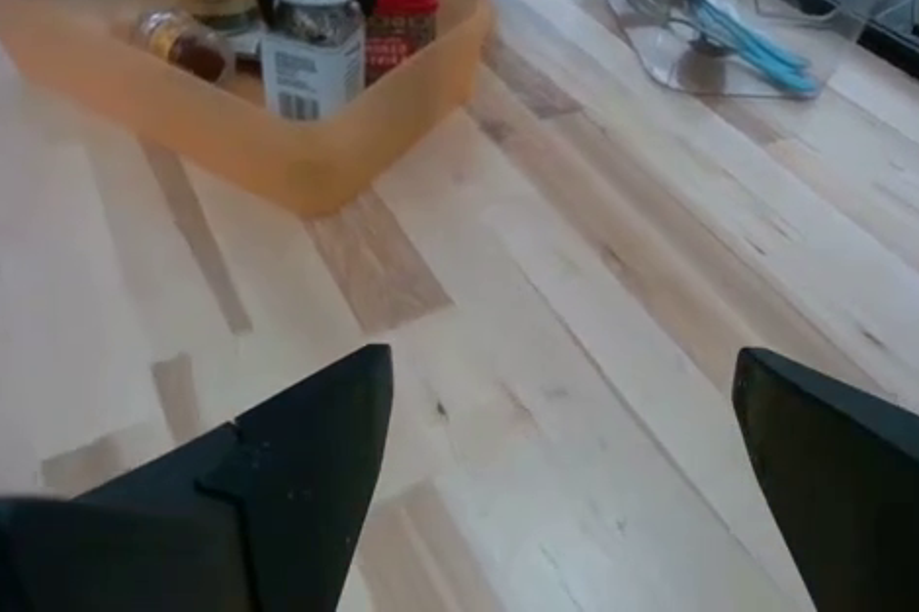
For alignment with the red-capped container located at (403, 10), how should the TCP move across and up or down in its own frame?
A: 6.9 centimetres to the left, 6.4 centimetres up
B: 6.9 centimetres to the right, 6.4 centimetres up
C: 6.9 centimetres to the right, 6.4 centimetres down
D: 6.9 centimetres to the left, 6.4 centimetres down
A: 6.9 centimetres to the left, 6.4 centimetres up
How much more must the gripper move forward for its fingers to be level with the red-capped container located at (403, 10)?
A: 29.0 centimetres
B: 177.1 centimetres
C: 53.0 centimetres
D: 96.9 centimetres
A: 29.0 centimetres
